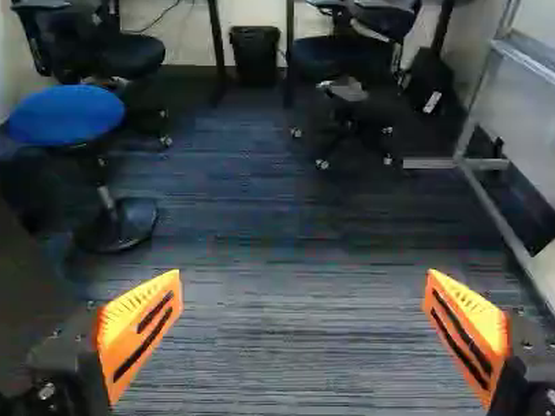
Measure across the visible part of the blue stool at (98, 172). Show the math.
True size ≈ 59.3 cm
Opposite edges: (47, 90), (142, 241)
Size in the image = √((142 - 47)² + (241 - 90)²) = 178 px
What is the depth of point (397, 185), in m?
1.639
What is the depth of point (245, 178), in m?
1.674
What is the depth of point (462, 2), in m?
2.189
